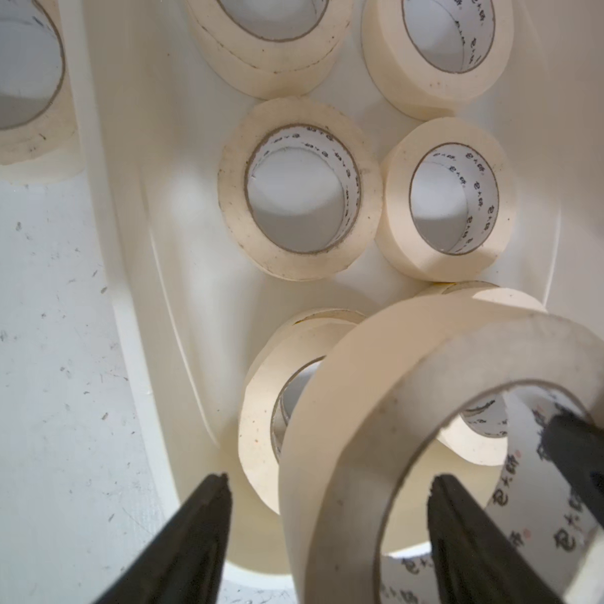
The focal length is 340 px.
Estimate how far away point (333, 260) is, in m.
0.23
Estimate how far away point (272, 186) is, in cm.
25.5
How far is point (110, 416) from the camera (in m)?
0.24
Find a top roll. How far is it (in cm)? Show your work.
Pixel: (274, 55)
Edge pixels: (200, 49), (338, 49)
Span in pixels = 338 - 200 = 138 px
Real span ~ 9.3 cm
Depth = focal length * real span / span in pixels = 340 * 9.3 / 138 = 22.9 cm
